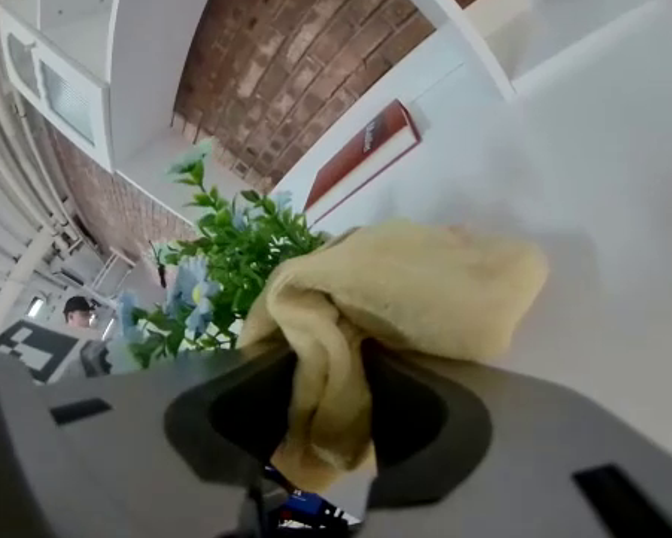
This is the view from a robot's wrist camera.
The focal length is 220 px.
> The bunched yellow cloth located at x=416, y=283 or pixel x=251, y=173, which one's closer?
the bunched yellow cloth located at x=416, y=283
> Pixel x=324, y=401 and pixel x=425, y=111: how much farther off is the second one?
8.7 in
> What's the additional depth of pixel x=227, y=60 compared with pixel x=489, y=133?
8.8 in
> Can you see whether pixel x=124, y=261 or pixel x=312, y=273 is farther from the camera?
pixel x=124, y=261
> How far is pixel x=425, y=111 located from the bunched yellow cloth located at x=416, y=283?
14.6 in
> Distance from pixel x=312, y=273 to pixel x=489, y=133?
9.5 in
